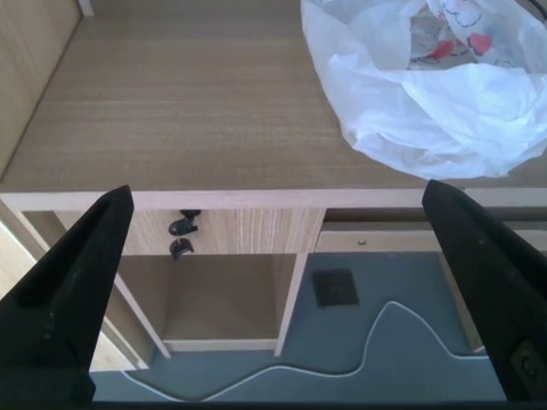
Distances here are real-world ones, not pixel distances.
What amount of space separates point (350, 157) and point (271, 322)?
0.569 meters

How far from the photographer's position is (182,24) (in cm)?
51.2

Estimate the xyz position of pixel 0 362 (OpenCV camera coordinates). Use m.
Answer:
(-0.049, 0.029, 0.063)

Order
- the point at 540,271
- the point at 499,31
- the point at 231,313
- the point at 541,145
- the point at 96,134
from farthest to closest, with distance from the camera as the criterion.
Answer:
1. the point at 231,313
2. the point at 499,31
3. the point at 96,134
4. the point at 541,145
5. the point at 540,271

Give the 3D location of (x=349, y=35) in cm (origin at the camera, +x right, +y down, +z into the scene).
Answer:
(6.9, -15.4, 34.9)

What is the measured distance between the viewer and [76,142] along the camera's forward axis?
36.5 cm

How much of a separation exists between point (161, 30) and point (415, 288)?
0.900 metres

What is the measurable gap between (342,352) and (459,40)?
2.426 feet

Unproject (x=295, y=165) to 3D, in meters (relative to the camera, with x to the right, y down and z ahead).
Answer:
(0.021, -0.037, 0.366)

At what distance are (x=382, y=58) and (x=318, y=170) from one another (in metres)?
0.198

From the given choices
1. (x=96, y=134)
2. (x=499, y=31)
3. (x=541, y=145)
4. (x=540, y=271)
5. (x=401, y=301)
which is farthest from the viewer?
(x=401, y=301)

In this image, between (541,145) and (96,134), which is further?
(96,134)

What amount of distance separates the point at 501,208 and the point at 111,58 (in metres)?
0.481

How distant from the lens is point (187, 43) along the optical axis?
48.3cm

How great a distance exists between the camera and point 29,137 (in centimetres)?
36.6

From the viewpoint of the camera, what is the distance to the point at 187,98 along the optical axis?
41.7 cm

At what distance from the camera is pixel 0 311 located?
7.2cm

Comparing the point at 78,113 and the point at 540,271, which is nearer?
the point at 540,271

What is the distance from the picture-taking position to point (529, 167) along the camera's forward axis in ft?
1.288

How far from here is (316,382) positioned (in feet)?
2.931

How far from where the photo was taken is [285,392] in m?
0.877

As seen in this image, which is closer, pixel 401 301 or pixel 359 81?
pixel 359 81

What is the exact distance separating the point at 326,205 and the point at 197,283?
0.601 meters
